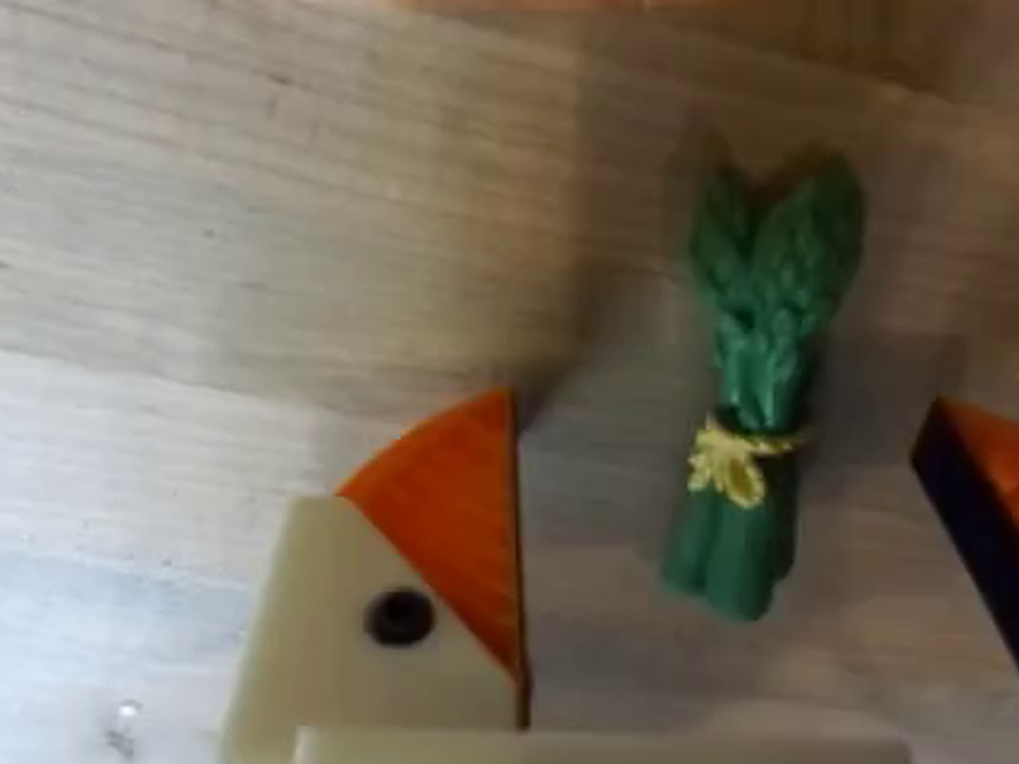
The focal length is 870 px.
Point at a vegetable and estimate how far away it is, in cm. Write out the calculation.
Location: (755, 380)
Edge pixels: (744, 619), (780, 182)
Size in the image = sqrt((780 - 744)^2 + (619 - 182)^2) = 438 px
Actual size: about 9.7 cm
Depth = focal length * actual size / size in the image = 870 * 9.7 / 438 = 19.3 cm
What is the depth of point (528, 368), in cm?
19.8
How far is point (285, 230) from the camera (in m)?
0.18
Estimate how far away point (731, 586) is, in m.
0.20
